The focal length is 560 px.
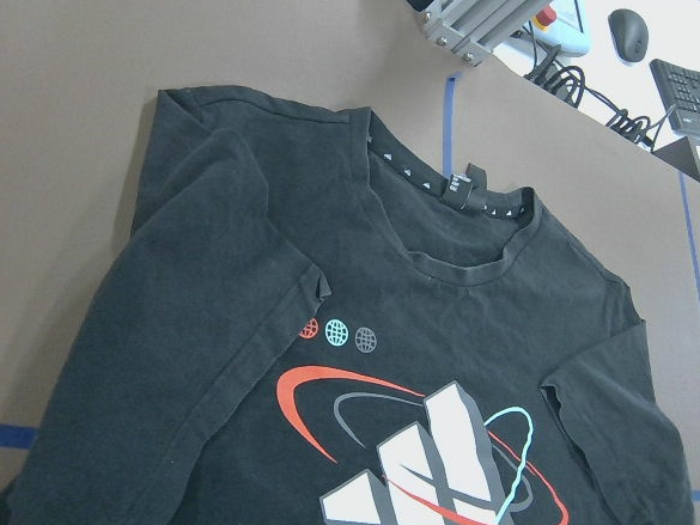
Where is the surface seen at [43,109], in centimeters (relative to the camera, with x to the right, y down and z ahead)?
(-16.9, -8.5, 31.0)

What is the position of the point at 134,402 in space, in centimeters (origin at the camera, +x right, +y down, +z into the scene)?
(-10.4, 6.8, 26.9)

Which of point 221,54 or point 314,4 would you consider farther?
point 314,4

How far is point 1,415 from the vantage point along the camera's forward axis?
0.854 ft

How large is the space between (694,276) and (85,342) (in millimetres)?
670

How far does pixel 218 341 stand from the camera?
1.017ft

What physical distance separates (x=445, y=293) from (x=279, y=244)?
5.64 inches

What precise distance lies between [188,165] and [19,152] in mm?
86

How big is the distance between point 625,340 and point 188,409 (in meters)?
0.42

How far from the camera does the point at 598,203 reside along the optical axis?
592mm

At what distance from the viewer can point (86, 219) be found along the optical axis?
12.06 inches

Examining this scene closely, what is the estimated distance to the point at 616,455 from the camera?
0.46m

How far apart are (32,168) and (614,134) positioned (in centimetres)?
60.9

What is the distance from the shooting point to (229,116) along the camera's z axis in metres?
0.36

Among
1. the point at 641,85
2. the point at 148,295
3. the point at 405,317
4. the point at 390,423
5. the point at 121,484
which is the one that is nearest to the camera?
the point at 121,484

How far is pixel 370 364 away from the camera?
0.37 m

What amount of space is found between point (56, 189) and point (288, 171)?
0.471 ft

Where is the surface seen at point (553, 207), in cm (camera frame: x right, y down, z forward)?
(20.0, -5.4, 54.7)

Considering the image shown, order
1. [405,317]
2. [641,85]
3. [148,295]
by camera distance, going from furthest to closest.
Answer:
[641,85] → [405,317] → [148,295]

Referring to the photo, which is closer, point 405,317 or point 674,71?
point 405,317

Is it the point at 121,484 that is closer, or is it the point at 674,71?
the point at 121,484

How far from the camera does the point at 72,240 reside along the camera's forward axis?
299mm

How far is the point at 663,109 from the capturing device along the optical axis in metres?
0.99
